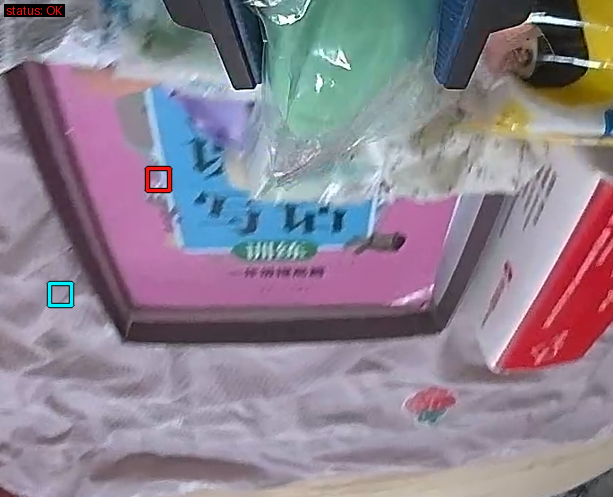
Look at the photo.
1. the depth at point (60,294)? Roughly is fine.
about 34 cm
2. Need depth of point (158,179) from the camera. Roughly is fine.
about 29 cm
